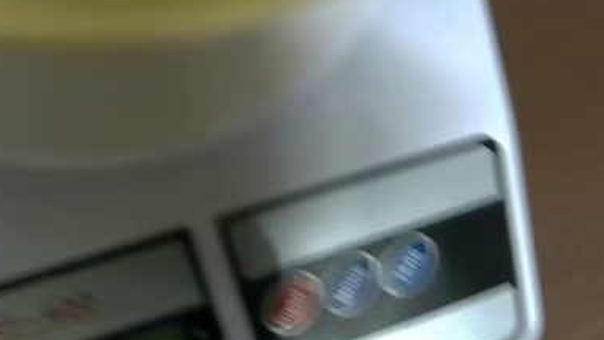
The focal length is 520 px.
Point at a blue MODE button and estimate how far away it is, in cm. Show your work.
Position in the image: (410, 260)
Edge pixels: (385, 290), (433, 242)
Apparent size = √((433 - 385)² + (290 - 242)²) = 68 px
Actual size ≈ 1.6 cm
Depth = focal length × actual size / apparent size = 520 × 1.6 / 68 = 12.2 cm
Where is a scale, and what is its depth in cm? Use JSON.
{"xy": [56, 315], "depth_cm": 10.4}
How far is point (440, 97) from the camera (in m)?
0.116
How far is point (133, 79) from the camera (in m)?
0.095
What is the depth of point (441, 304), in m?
0.125
